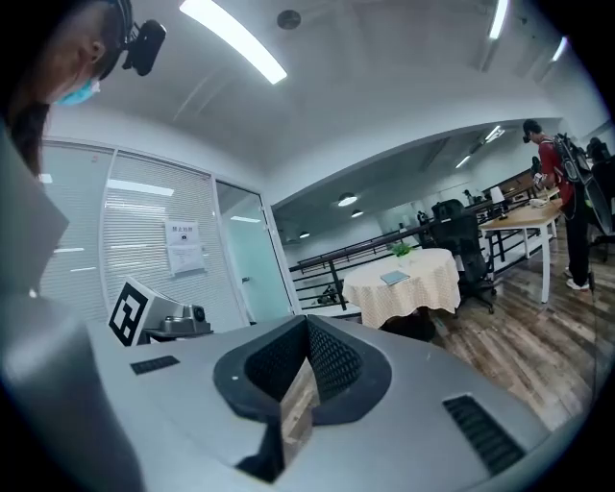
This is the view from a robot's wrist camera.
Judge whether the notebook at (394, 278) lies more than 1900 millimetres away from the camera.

no

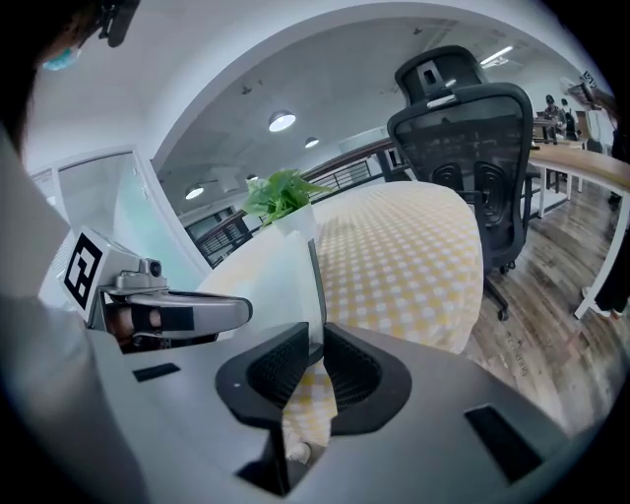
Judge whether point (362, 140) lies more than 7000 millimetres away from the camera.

no

